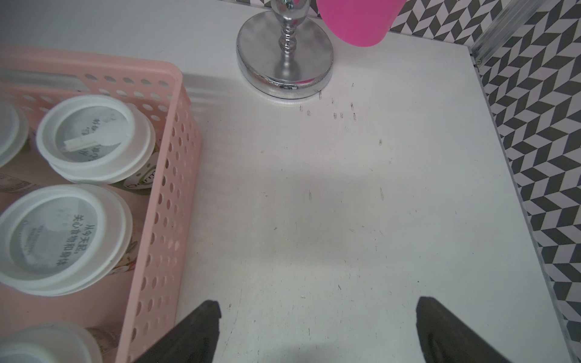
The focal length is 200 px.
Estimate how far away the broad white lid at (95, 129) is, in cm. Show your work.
True size ≈ 6.9 cm
Edge pixels: (95, 95), (95, 183)
Apparent size = 183 − 95 = 88 px
Depth = focal length × true size ÷ apparent size = 200 × 6.9 ÷ 88 = 15.7 cm
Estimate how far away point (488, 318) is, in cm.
25.1
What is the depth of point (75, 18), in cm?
28.7
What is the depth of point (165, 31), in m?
0.31
